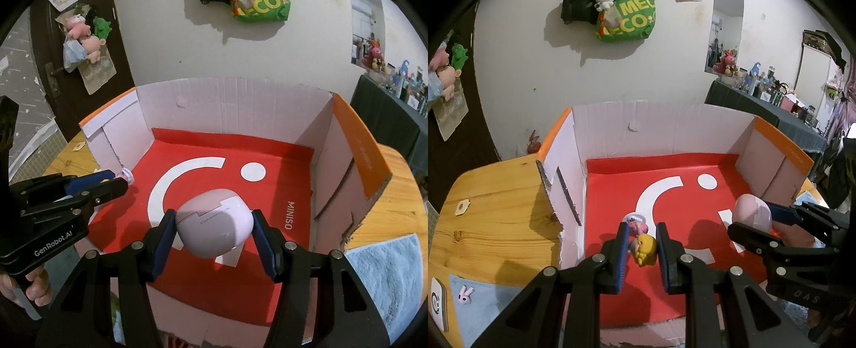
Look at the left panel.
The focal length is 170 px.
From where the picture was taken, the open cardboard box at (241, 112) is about 18.7 cm away.
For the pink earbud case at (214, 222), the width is 4.8 cm.
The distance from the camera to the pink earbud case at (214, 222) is 9.5 cm.
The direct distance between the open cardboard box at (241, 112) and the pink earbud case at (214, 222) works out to 14.0 cm.
